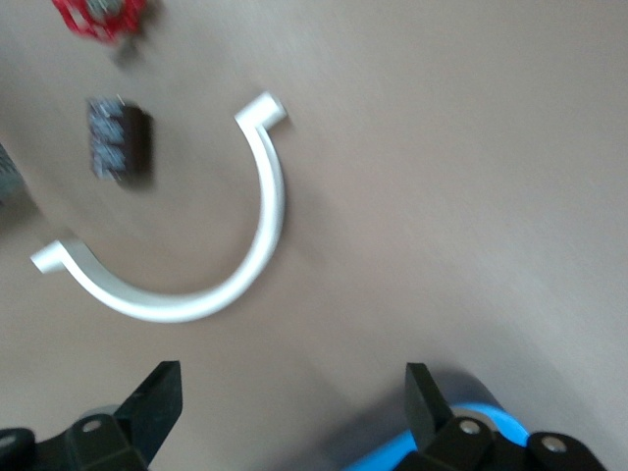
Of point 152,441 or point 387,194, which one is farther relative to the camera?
point 387,194

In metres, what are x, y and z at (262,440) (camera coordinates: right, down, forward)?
(-0.042, 0.154, 0.290)

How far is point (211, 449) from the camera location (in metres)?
0.30

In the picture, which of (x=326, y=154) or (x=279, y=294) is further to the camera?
(x=279, y=294)

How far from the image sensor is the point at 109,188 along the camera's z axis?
265 mm

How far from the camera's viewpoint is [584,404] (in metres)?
0.26

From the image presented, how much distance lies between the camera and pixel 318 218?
25.3 cm

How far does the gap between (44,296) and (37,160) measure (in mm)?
102

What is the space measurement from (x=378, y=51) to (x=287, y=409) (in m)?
0.25

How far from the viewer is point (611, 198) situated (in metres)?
0.23

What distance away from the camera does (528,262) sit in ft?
0.80

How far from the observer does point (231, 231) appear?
0.857ft

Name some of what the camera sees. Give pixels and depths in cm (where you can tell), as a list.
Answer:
- dark ribbed block [118, 137]: 23.0 cm
- white half-ring clamp [265, 202]

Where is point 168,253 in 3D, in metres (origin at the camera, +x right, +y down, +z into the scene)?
(-0.106, 0.010, 0.269)

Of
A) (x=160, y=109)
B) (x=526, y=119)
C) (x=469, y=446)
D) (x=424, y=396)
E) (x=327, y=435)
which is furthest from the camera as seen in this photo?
(x=327, y=435)

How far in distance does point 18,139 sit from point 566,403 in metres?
0.42

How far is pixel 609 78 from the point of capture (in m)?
0.22
